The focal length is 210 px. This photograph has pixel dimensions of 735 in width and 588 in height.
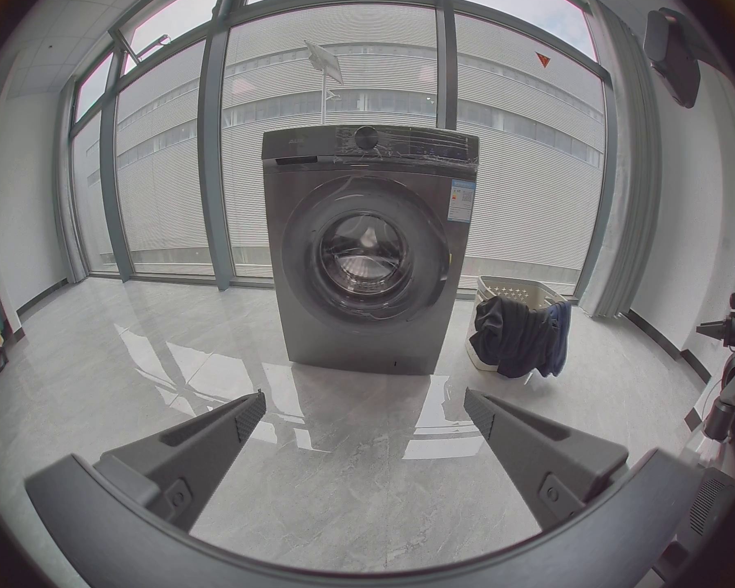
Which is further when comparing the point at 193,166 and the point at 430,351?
the point at 193,166

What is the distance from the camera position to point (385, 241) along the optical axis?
58.1 cm

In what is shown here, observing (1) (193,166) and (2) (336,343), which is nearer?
(2) (336,343)

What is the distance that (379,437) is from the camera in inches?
22.98

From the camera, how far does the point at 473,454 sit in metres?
0.518

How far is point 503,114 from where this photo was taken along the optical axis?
925 millimetres

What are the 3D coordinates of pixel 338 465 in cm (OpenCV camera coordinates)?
(-7.7, 48.0, 49.8)

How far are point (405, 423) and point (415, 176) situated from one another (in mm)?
729

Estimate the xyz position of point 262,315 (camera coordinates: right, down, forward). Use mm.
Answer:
(-600, 127, 1136)

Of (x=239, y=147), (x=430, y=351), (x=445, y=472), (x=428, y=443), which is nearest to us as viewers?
(x=445, y=472)

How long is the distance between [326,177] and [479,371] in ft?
3.030

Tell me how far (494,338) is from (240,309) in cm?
131.8

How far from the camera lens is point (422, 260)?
594 mm

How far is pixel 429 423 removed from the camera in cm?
62.7

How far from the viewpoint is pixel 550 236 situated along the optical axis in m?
1.272

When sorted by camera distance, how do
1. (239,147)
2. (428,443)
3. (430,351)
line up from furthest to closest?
(239,147) > (430,351) > (428,443)

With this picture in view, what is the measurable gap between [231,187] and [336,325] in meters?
1.261

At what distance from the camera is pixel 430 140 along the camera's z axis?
0.441 metres

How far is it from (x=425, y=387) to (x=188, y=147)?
80.91 inches

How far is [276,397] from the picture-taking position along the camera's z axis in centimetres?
68.3

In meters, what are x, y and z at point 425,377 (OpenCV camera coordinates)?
(0.231, 0.334, 0.808)

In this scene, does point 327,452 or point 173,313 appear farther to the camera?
point 173,313

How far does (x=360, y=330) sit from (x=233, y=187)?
1306 millimetres
